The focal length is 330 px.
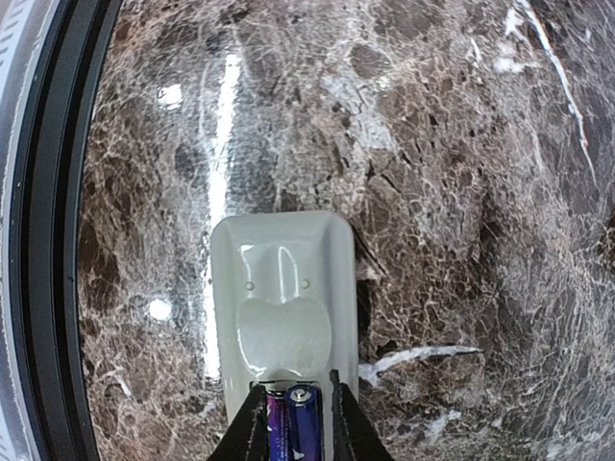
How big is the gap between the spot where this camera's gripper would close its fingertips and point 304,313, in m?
0.03

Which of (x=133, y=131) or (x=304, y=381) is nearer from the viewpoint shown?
(x=304, y=381)

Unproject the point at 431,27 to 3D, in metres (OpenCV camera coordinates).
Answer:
(0.059, -0.090, 0.118)

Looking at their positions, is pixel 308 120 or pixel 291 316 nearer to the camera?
pixel 291 316

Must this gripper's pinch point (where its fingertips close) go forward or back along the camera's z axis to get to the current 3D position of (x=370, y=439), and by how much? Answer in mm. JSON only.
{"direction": "back", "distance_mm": 31}

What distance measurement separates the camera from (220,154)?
0.12m

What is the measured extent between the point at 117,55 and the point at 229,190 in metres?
0.10

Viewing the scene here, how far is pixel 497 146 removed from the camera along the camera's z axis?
0.12 meters

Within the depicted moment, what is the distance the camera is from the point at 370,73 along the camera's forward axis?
120 millimetres

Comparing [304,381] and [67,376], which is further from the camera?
[67,376]

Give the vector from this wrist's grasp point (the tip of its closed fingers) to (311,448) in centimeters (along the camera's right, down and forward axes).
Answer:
(0.4, 2.1, 0.1)

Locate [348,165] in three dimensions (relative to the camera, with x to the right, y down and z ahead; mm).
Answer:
(19, -25, 121)

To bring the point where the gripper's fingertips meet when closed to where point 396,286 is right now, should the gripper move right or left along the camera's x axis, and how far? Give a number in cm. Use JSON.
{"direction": "right", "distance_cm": 3.6}

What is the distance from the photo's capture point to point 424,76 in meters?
0.12

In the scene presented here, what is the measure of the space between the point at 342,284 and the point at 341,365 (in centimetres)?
2.8

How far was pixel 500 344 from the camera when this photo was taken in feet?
0.37

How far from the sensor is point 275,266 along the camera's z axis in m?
0.10

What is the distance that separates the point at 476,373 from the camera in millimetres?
115

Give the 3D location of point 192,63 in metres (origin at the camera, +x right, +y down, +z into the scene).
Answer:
(-0.047, -0.074, 0.127)

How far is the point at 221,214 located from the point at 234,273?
0.102 feet

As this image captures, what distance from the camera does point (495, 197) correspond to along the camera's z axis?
0.12 meters

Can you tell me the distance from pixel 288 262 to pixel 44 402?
0.568ft

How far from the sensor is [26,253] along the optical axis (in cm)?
13.5

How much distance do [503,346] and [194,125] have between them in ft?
0.52

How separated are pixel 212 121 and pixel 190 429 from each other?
13.5 centimetres
